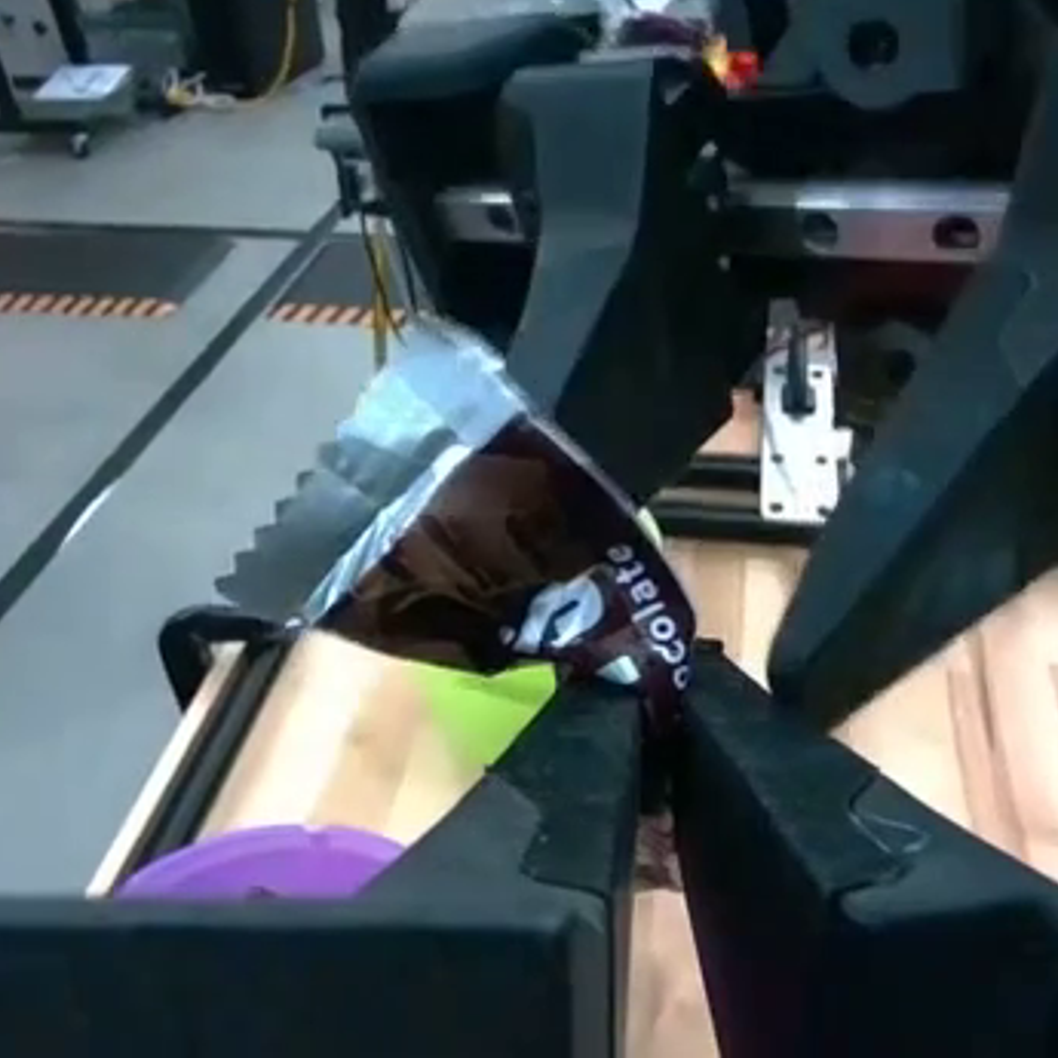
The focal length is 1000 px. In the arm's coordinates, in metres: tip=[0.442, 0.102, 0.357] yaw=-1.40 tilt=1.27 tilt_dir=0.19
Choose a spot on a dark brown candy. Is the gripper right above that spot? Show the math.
Dark brown candy: pixel (492, 553)
Where the gripper would land: (655, 689)
Offset right in the picture ≈ -0.015 m
Offset up in the picture ≈ -0.008 m, ignoring height (the point only appears above the landing spot because of the viewpoint)
Picture right, in the arm's axes = (cos(yaw), sin(yaw)) = (cos(-1.40), sin(-1.40)) = (0.170, -0.985)
Picture up, in the arm's axes = (-sin(yaw), cos(yaw)) = (0.985, 0.170)
Move = offset right * picture right + offset up * picture up = -0.015 * (0.170, -0.985) + (-0.008) * (0.985, 0.170) = (-0.010, 0.013) m
New position = tip + move = (0.442, 0.102) + (-0.010, 0.013) = (0.432, 0.115) m
Length of the move = sqrt((-0.010)^2 + 0.013^2) = 0.016 m
Lined up (within 0.02 m)? 0.016 < 0.02, so yes
